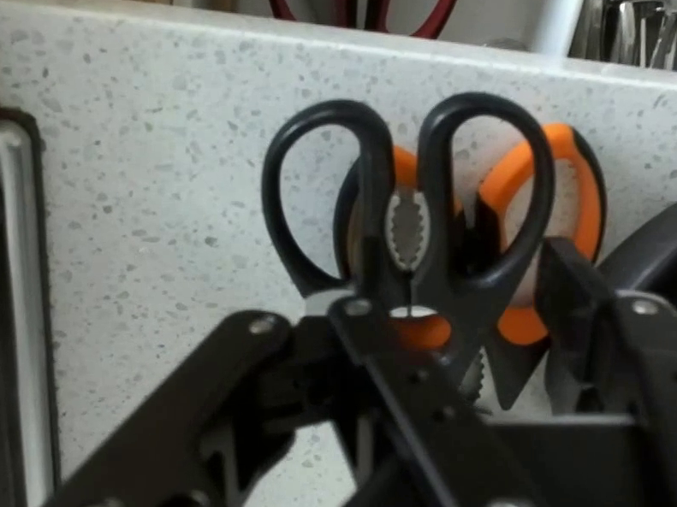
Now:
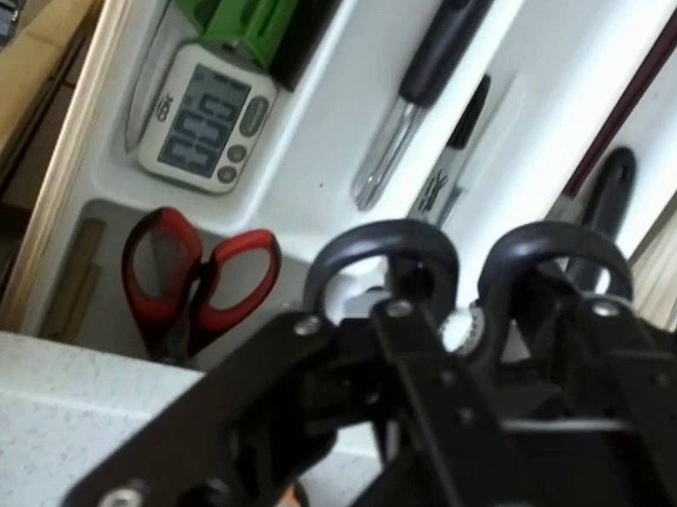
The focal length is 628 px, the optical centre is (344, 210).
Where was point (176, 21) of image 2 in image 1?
out of view
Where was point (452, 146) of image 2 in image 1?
out of view
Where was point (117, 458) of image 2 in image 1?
on the gripper
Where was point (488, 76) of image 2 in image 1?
out of view
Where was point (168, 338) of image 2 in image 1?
hidden
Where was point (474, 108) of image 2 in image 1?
out of view
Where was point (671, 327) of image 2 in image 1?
on the gripper
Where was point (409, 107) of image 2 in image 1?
out of view
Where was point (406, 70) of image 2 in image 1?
out of view
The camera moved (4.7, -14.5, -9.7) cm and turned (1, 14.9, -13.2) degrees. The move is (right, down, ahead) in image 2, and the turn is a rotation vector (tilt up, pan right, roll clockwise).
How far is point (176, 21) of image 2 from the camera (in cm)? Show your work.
In image 1: out of view, so can't triangulate
Depth ≈ 35.0 cm
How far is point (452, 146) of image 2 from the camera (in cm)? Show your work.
In image 1: out of view, so can't triangulate
Depth ≈ 42.4 cm
